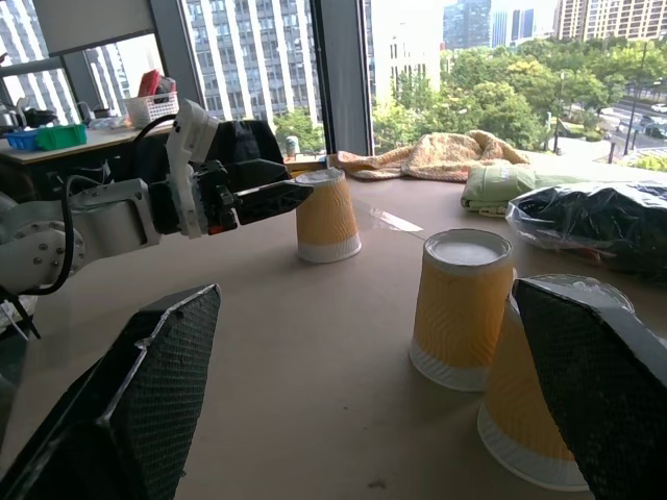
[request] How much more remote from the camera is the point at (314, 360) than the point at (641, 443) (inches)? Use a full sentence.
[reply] Subtracting the depth of the point at (641, 443) from that of the point at (314, 360) gives 9 inches.
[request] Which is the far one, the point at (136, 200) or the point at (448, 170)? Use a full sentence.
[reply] Looking at the point at (136, 200) and the point at (448, 170), the one further back is the point at (448, 170).
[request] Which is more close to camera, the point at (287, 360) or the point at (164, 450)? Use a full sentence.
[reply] Looking at the point at (287, 360) and the point at (164, 450), what sits nearer the lens is the point at (164, 450).
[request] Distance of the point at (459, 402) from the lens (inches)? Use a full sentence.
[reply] The distance from the camera to the point at (459, 402) is 10 inches.
